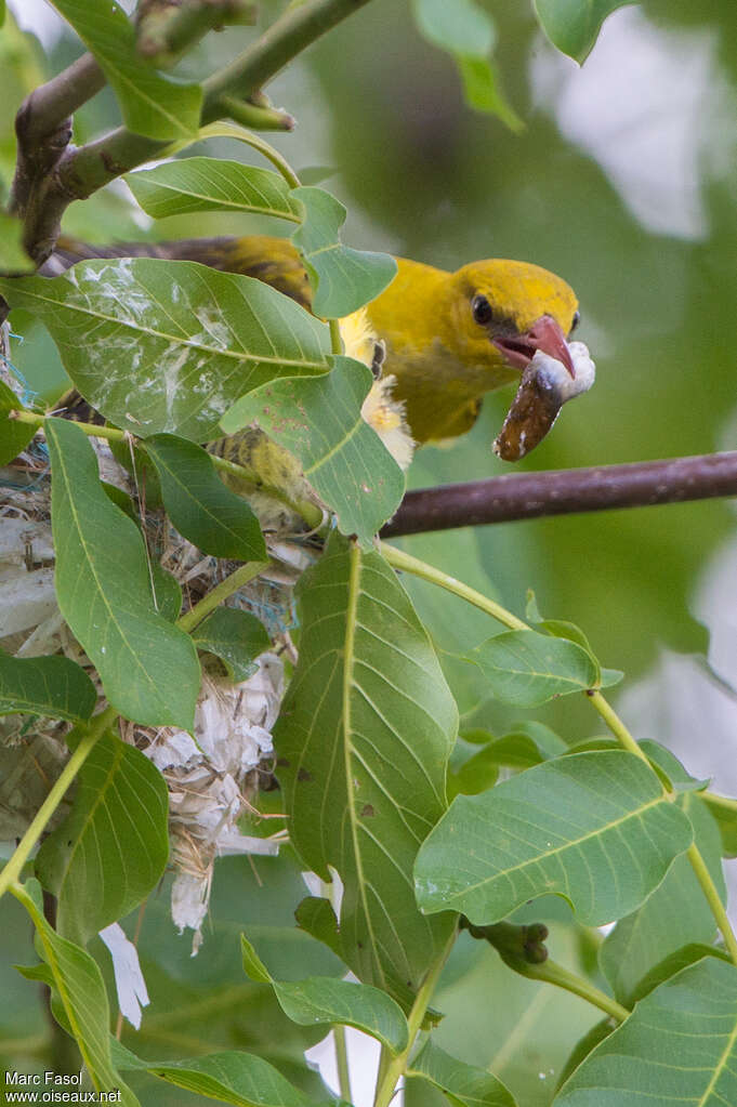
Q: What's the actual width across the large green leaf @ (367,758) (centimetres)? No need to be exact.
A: 4
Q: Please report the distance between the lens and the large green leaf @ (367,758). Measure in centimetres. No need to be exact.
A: 49
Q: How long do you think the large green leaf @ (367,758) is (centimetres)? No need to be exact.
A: 12
